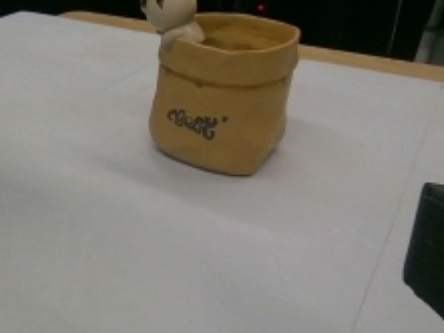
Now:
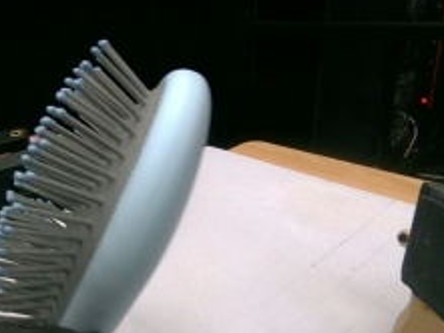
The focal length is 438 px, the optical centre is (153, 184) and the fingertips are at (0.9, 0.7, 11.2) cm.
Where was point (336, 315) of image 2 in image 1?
[115, 122]
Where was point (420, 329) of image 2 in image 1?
[166, 98]
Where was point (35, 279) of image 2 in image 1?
out of view
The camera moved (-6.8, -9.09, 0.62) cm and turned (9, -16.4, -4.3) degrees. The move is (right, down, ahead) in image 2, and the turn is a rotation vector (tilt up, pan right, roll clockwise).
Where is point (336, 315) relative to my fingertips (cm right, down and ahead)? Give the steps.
In image 1: (115, 122)
Lens distortion: small
Without the rotation = (115, 122) rotated by (-9, 16.4, 4.3) degrees = (244, 193)
Disparity in y = 193 - 315 = -122 px
Pixels from centre = 193 - 184 = 9 px
Depth = (focal length × move down - pixels from centre × move ahead) / disparity = (438 × (-9.09) - 9 × 0.62) / (-122) = (-3981.42 - 5.58) / (-122) = -3987 / (-122) = 32.7 cm
Right of the camera = (x - centre x) × depth / focal length = (336 - 153) × 32.7 / 438 = 13.7 cm
Down from the camera = (y - centre y) × depth / focal length = (315 - 184) × 32.7 / 438 = 9.8 cm
From the fingertips = (right, down, depth) - fingertips = (13.7, 9.8, 32.7) - (0.9, 0.7, 11.2) = (12.8, 9.1, 21.5) cm
If I closed now, would that point be between the fingertips? no
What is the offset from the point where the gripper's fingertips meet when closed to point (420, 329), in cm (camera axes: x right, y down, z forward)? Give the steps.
In image 1: (166, 98)
Lens distortion: small
Without the rotation = (166, 98) rotated by (-9, 16.4, 4.3) degrees = (299, 172)
Disparity in y = 172 - 329 = -157 px
Pixels from centre = 172 - 184 = -12 px
Depth = (focal length × move down - pixels from centre × move ahead) / disparity = (438 × (-9.09) - (-12) × 0.62) / (-157) = (-3981.42 - (-7.44)) / (-157) = -3973.98 / (-157) = 25.3 cm
Right of the camera ≈ 15.6 cm
Down from the camera ≈ 8.5 cm
From the fingertips = (right, down, depth) - fingertips = (15.6, 8.5, 25.3) - (0.9, 0.7, 11.2) = (14.7, 7.8, 14.1) cm
If I closed now, would that point be between the fingertips? no
